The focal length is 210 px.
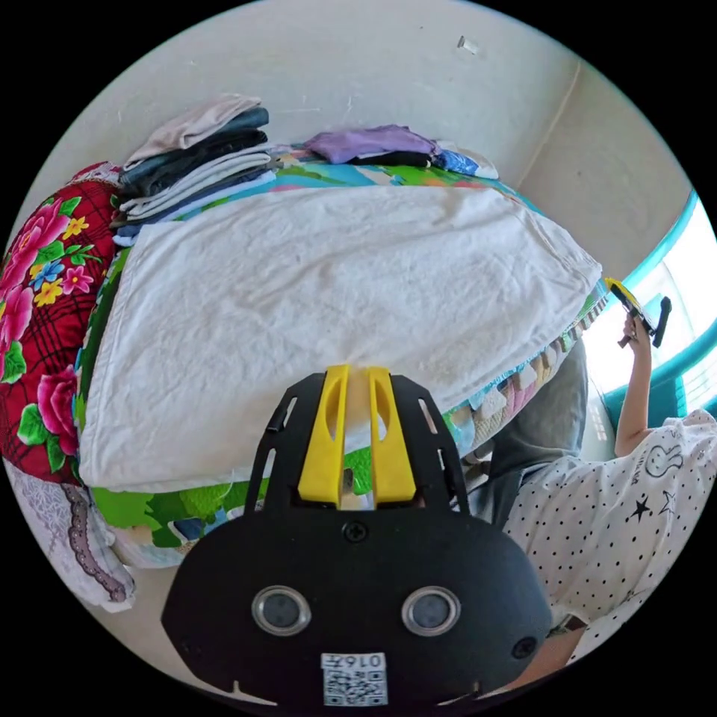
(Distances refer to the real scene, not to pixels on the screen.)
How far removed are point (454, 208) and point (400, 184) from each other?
0.171 metres

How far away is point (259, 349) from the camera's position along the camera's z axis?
18.7cm

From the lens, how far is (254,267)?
0.727 feet

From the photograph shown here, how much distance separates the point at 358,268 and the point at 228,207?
0.870 ft

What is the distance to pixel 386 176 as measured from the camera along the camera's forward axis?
0.402 m

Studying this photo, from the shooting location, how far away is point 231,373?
0.574ft

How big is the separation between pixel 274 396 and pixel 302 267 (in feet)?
0.496

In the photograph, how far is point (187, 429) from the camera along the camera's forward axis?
0.485 feet

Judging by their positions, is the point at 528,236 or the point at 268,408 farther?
the point at 528,236

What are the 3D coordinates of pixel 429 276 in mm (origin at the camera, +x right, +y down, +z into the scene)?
(87, -112, 246)

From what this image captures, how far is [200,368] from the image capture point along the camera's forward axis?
0.170m

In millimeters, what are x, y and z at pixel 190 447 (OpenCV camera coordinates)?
(-151, 73, 143)

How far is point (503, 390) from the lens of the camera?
233 millimetres

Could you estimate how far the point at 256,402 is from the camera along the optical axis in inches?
6.73

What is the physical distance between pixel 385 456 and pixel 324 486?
0.024 m

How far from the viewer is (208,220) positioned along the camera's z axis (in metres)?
0.239

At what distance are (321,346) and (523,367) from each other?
0.246m

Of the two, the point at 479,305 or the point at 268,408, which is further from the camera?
the point at 479,305

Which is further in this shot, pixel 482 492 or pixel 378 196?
pixel 482 492

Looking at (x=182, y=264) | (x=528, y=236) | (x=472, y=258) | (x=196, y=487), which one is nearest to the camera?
(x=196, y=487)

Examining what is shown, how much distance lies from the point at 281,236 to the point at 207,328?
158 mm

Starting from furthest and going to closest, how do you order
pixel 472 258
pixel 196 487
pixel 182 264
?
1. pixel 472 258
2. pixel 182 264
3. pixel 196 487

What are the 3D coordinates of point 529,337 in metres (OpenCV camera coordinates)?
(0.240, -0.039, 0.241)
